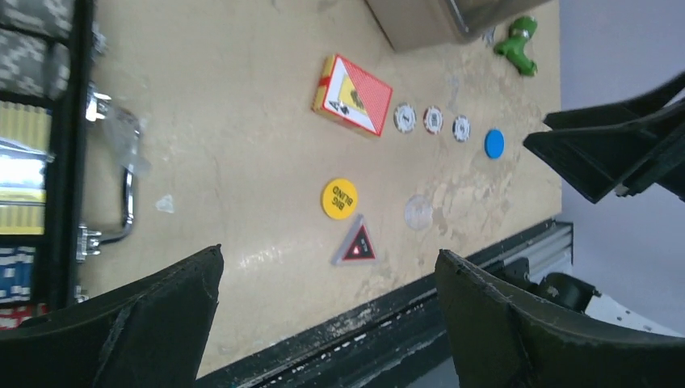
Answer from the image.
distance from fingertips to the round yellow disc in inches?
~10.8 inches
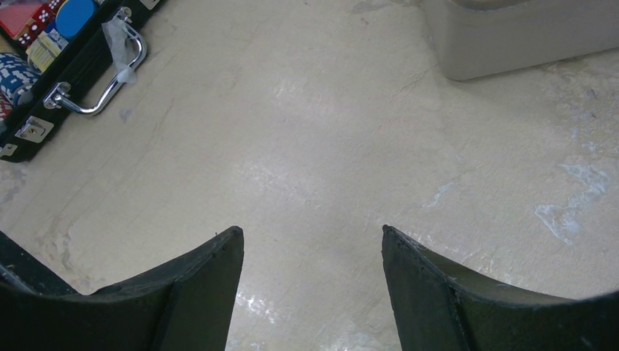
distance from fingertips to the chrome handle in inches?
~13.8 inches
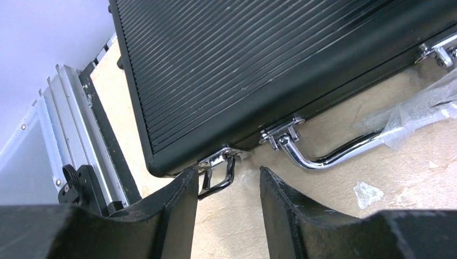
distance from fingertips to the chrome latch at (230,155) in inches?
~0.9 inches
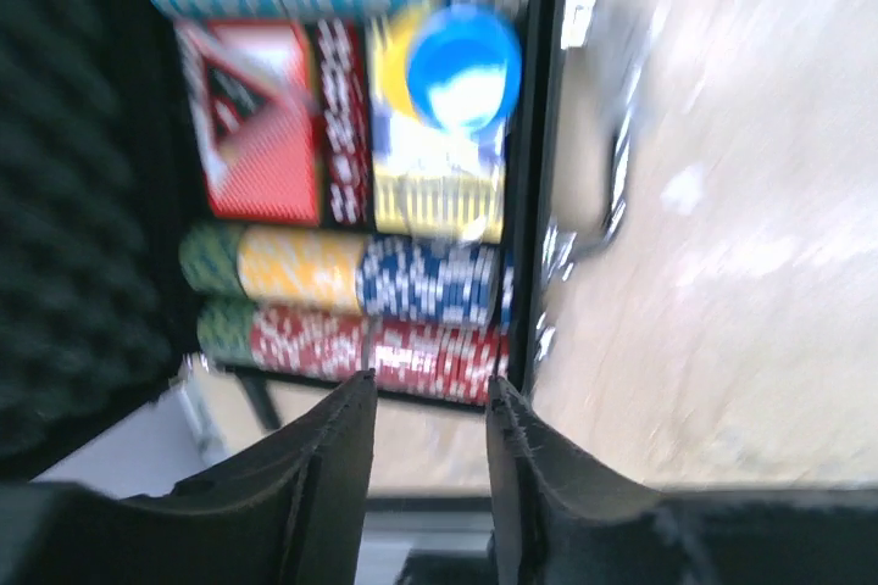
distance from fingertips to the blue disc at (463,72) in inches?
~5.4 inches
